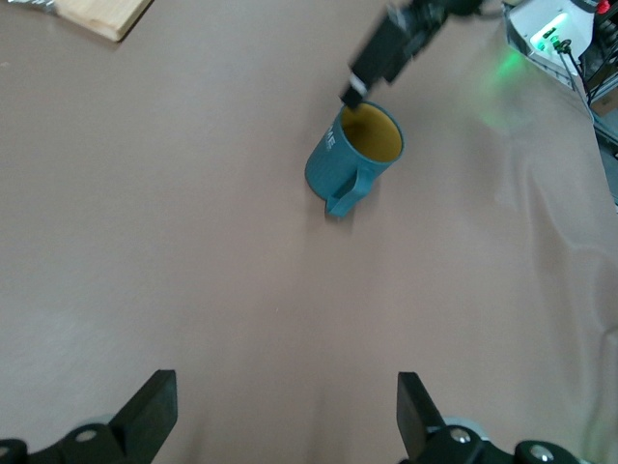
Query: What's the fingertip-to-target distance if the target is the cup? Answer in a sentence.
Result: The distance from the fingertips to the cup is 10.0 inches.
Query: Give the along-axis distance from the fingertip plane to the cutting board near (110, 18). Answer in a sentence.
Result: Looking down the gripper's axis, the fingertips are behind the cutting board by 10.6 inches.
Query: left/right distance from the fingertips to the cutting board
Answer in a sentence.
Result: In the left-right direction, the cutting board is displaced from the claw by 8.3 inches left.
